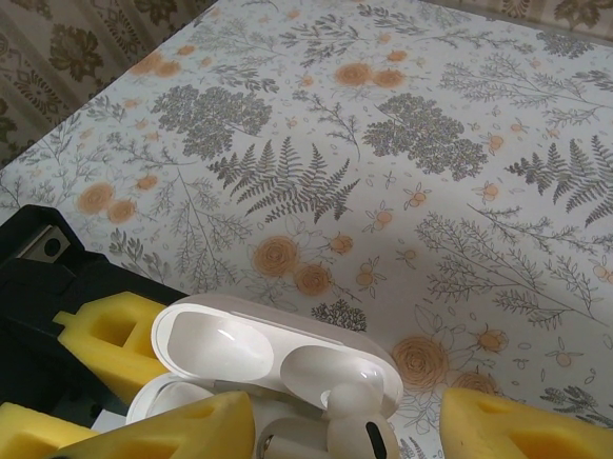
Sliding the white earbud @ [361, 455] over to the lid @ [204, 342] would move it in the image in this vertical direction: up.
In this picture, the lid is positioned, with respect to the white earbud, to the left.
